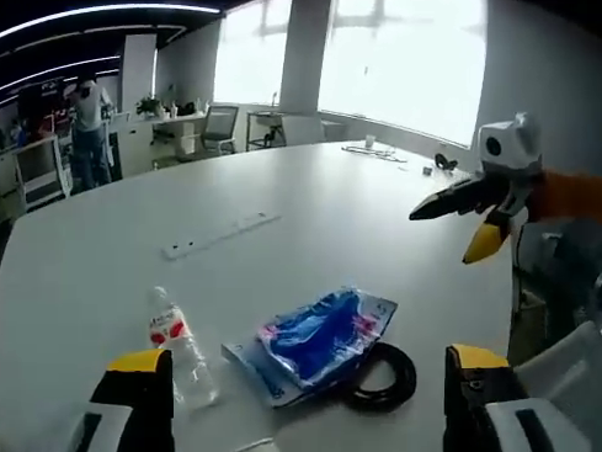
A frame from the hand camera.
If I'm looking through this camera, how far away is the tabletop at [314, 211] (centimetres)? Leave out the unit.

67.3

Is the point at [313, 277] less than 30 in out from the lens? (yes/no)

Yes

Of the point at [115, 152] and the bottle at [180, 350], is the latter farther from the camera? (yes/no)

No

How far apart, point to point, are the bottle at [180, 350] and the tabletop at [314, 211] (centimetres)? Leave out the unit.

50.3

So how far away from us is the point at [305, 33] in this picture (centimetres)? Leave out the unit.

252.2

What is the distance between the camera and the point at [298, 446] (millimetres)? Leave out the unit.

188

